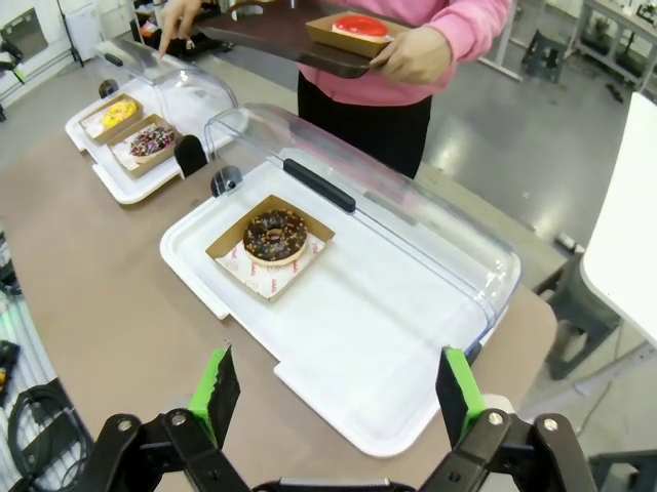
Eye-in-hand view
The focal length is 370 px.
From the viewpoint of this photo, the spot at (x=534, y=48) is 2.59 metres away.
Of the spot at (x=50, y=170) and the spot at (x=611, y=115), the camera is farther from the spot at (x=611, y=115).
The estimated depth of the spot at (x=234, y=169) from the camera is 0.56 metres.
